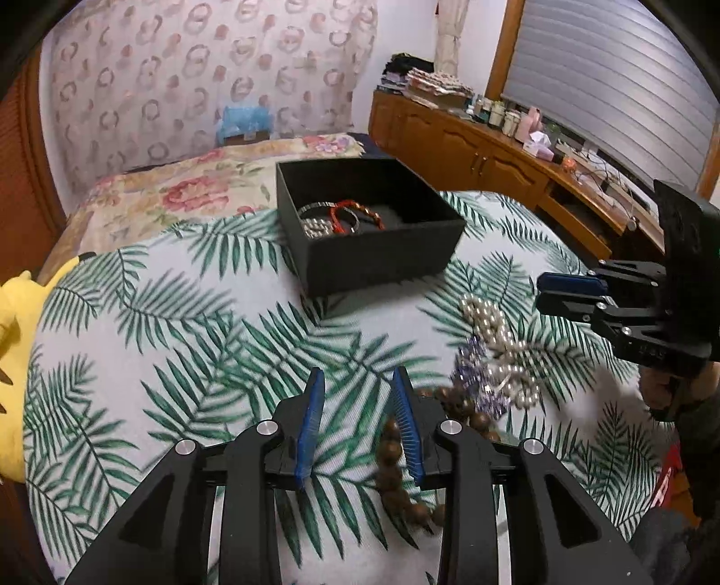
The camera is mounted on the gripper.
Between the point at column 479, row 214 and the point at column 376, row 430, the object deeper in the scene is the point at column 479, row 214.
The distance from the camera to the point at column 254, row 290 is 19.9 cm.
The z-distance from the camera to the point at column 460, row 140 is 125.0 cm.
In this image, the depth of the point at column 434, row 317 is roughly 20.8 cm.
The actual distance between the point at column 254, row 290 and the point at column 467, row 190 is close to 146.2 cm.
